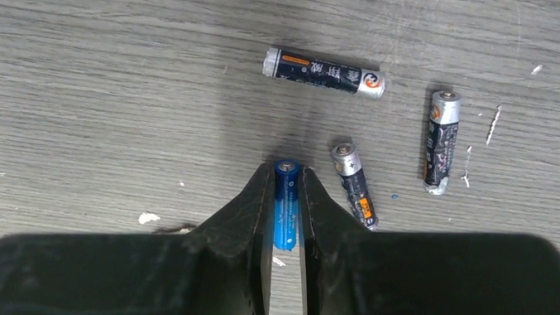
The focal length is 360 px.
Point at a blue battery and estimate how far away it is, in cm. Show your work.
Location: (285, 208)
Edge pixels: (285, 250), (287, 160)
Span in pixels = sqrt((287 - 285)^2 + (250 - 160)^2) = 90 px
True span ≈ 3.6 cm
Distance from the camera = focal length * true span / span in pixels = 360 * 3.6 / 90 = 14.4 cm
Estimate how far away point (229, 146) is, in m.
0.146
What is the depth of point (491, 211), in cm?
16.2
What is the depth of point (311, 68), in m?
0.121
